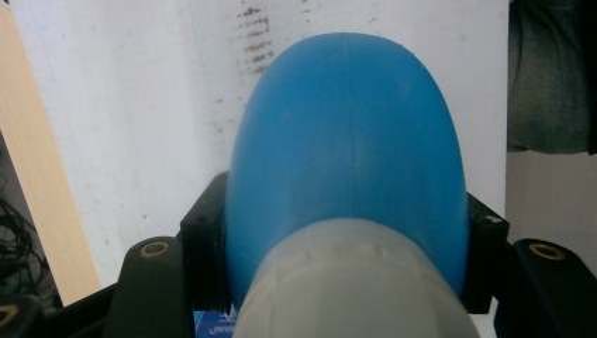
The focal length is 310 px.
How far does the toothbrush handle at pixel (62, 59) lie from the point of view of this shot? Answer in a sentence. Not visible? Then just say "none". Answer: none
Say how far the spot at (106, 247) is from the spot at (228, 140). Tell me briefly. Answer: Approximately 22.7 cm.
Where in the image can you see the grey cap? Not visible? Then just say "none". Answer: (352, 289)
